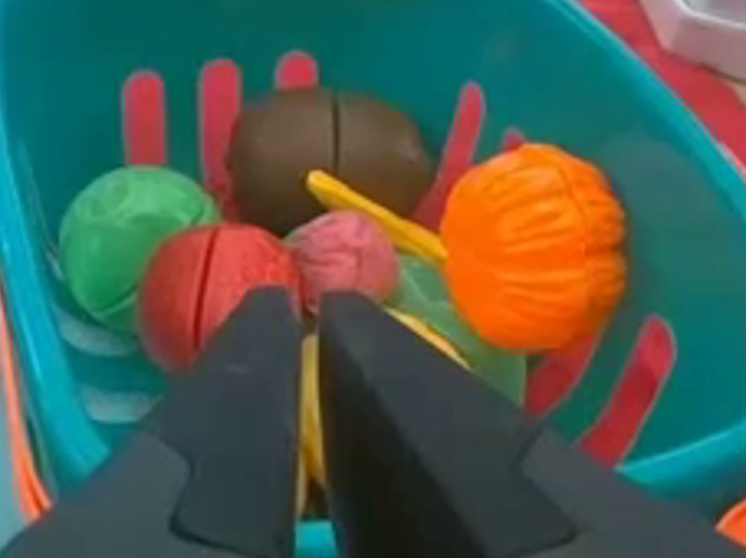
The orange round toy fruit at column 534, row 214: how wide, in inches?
1.6 in
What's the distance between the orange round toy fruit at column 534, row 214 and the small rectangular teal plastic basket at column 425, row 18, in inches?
4.3 in
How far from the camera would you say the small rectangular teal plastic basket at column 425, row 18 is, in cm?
34.9 cm
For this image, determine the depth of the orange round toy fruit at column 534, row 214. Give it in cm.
26.0 cm
